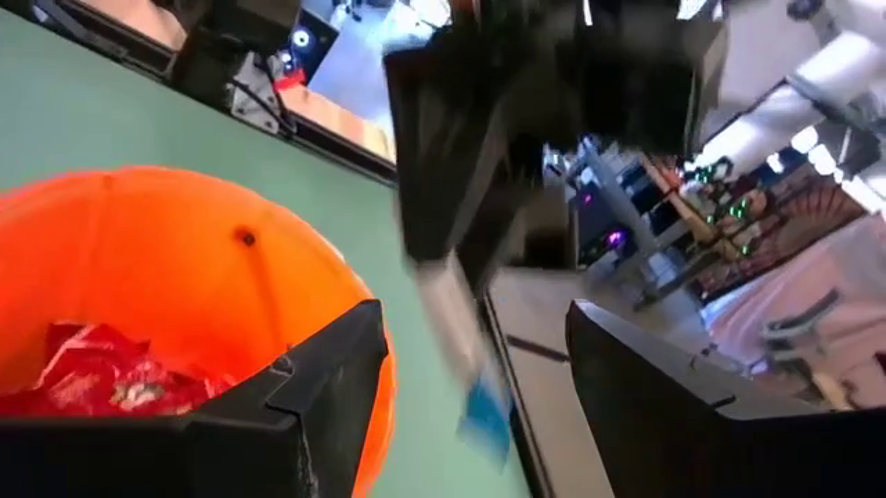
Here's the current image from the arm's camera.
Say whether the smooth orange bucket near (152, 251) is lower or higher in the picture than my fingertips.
higher

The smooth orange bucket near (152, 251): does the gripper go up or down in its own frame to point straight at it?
down

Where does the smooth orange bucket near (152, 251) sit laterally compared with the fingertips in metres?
left 0.170 m

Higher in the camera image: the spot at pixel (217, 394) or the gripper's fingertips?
the gripper's fingertips

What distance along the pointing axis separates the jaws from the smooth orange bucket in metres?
0.133 m

